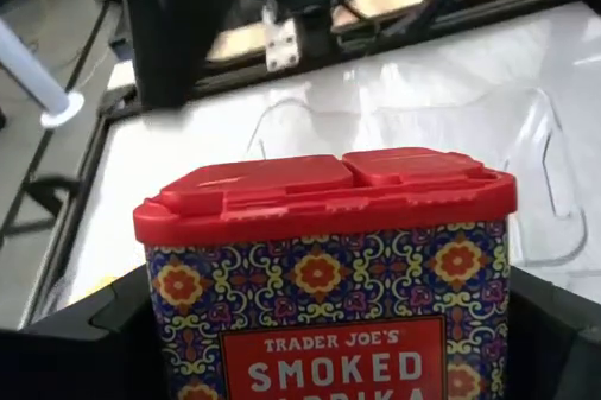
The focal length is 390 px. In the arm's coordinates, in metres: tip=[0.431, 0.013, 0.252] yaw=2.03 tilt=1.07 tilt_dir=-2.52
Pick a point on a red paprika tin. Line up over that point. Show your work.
Red paprika tin: at (328, 268)
Where the gripper would land: (323, 256)
Offset right in the image ≈ 0.008 m
Offset up in the image ≈ -0.026 m
Image right, in the arm's axes = (cos(yaw), sin(yaw)) = (cos(2.03), sin(2.03)) = (-0.443, 0.896)
Image up, in the arm's axes = (-sin(yaw), cos(yaw)) = (-0.896, -0.443)
Move = offset right * image right + offset up * image up = 0.008 * (-0.443, 0.896) + (-0.026) * (-0.896, -0.443) = (0.020, 0.019) m
New position = tip + move = (0.431, 0.013) + (0.020, 0.019) = (0.451, 0.032) m
Length of the move = sqrt(0.020^2 + 0.019^2) = 0.028 m
Lined up already (within 0.02 m)? 0.028 >= 0.02, so no
